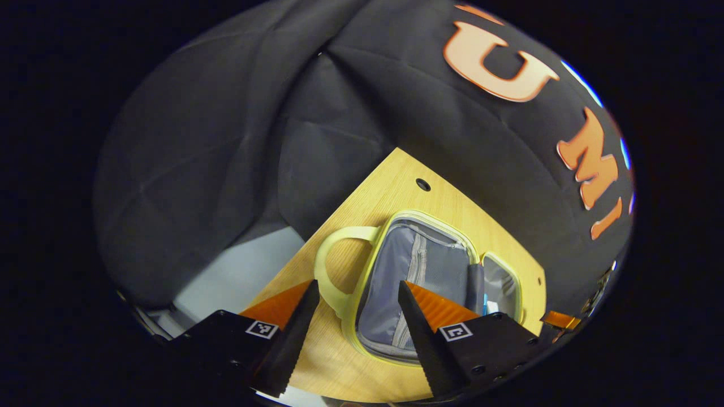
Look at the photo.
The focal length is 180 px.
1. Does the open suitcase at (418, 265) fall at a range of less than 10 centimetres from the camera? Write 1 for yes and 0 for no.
0
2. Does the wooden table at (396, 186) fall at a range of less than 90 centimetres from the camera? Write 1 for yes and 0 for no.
1
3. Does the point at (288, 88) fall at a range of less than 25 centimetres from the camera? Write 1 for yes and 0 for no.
0
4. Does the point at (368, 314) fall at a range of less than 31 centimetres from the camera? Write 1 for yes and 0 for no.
1
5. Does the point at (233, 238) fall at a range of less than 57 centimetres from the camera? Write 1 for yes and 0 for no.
0
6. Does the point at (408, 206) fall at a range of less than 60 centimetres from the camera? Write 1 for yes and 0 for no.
1
